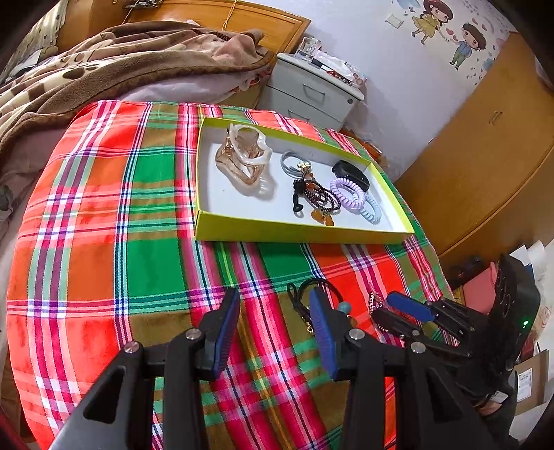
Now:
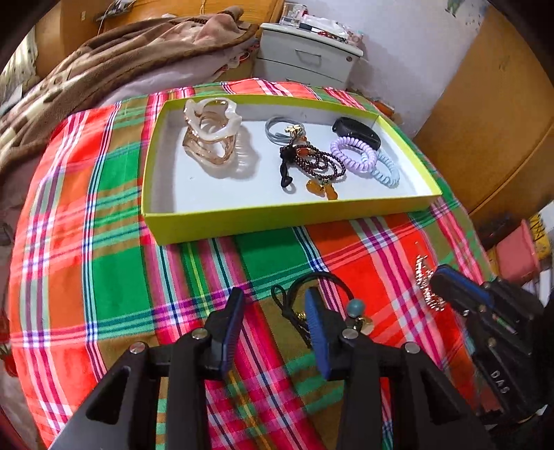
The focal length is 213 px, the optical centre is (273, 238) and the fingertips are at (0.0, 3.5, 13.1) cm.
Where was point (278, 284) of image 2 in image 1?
[291, 283]
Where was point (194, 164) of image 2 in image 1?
[225, 179]
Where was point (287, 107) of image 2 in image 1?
[300, 145]
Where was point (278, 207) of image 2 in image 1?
[293, 225]
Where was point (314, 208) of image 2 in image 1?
[317, 230]
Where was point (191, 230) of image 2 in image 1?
[230, 232]
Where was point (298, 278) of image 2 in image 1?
[305, 281]
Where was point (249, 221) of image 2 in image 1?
[270, 233]
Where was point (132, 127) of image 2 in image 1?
[165, 131]
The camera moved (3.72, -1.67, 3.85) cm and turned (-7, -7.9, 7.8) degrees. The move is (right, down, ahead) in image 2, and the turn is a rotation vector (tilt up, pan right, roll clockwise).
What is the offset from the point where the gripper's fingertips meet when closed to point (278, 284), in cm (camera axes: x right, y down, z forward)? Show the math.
In image 1: (291, 283)
Lens distortion: small
Corrected for the turn = (291, 283) rotated by (7, 7.9, -7.8) degrees = (325, 252)
Shift in x = 325 - 278 = 47 px
Pixels from centre = 325 - 273 = 52 px
Depth = (focal length * move right - pixels from centre * move ahead) / shift = (213 * 3.72 - 52 * 3.85) / 47 = (792.36 - 200.2) / 47 = 592.16 / 47 = 12.6 cm
Right of the camera = (x - centre x) * depth / focal length = (278 - 273) * 12.6 / 213 = 0.3 cm
Down from the camera = (y - centre y) * depth / focal length = (284 - 238) * 12.6 / 213 = 2.7 cm
Offset = (right, down, depth) - fingertips = (0.3, 2.7, 12.6) - (0.0, 3.5, 13.1) = (0.3, -0.8, -0.5) cm
Between the fingers? yes
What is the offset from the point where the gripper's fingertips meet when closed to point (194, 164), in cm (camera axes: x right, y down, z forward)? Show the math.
In image 1: (225, 179)
Lens distortion: too large to triangulate
Depth ≈ 16.5 cm
Right of the camera ≈ -6.8 cm
Down from the camera ≈ -6.3 cm
Offset = (right, down, depth) - fingertips = (-6.8, -6.3, 16.5) - (0.0, 3.5, 13.1) = (-6.8, -9.8, 3.4) cm
Between the fingers? no
